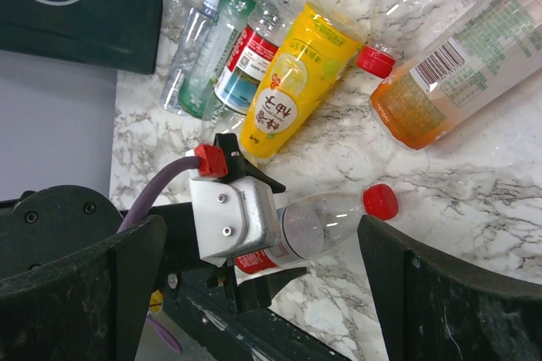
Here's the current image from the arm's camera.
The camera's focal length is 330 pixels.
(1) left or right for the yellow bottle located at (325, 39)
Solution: From what I can see, right.
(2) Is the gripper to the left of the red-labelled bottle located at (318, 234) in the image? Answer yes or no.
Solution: Yes
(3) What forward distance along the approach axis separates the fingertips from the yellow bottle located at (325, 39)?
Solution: That'd be 20.3 cm.
